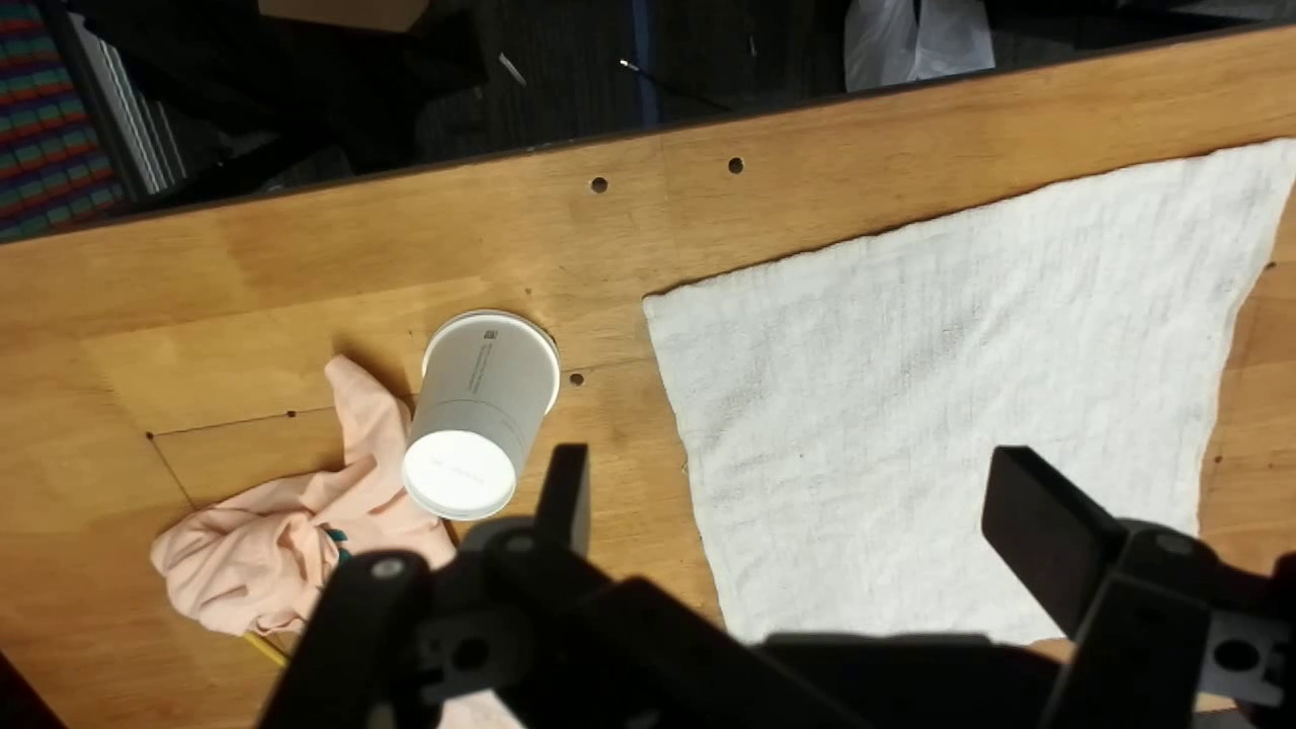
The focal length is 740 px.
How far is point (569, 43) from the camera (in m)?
1.262
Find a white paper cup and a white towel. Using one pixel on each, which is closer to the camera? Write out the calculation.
White paper cup: at (488, 396), depth ≈ 41.0 cm
White towel: at (1015, 322), depth ≈ 48.2 cm
Compare the depths: 41.0 < 48.2
Closer to the camera: white paper cup
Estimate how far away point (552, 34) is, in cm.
125.6
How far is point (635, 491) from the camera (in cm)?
54.8
